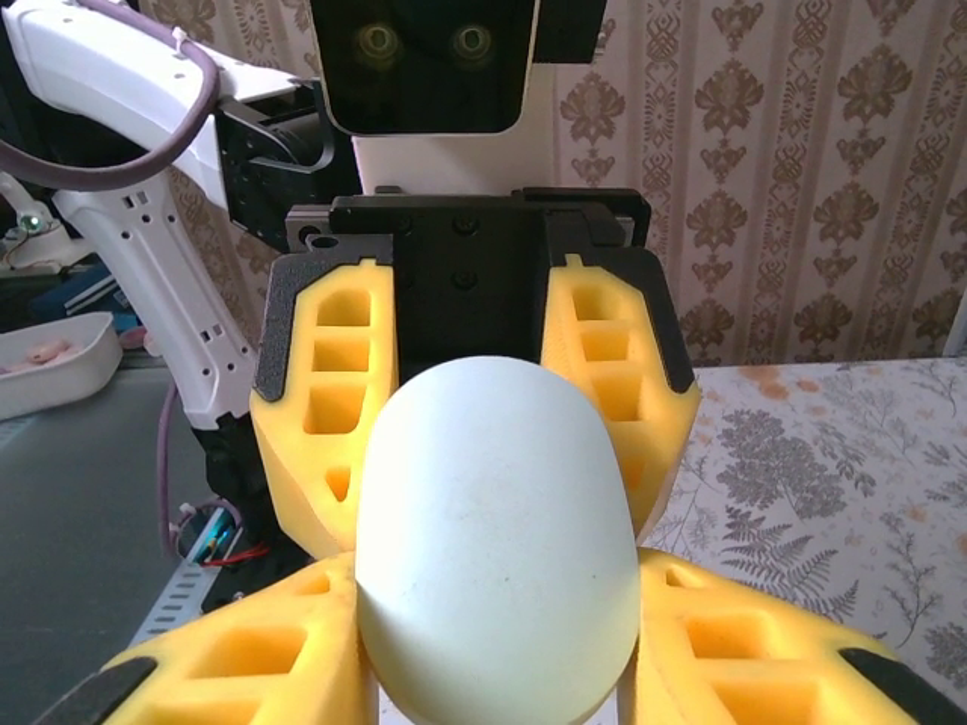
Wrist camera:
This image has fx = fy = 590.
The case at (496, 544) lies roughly 2 cm from the fingertips.
